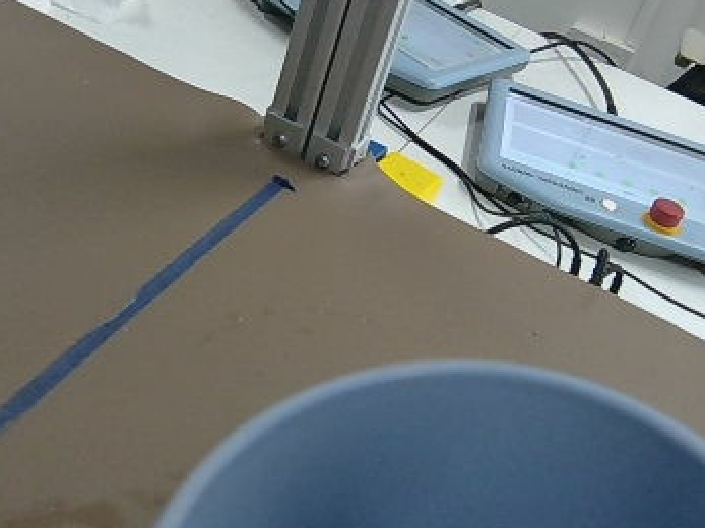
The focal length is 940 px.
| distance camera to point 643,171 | 93.2 centimeters |
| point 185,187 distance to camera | 57.0 centimeters |
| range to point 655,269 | 84.5 centimeters |
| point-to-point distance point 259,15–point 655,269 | 51.7 centimeters |
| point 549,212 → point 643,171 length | 15.3 centimeters |
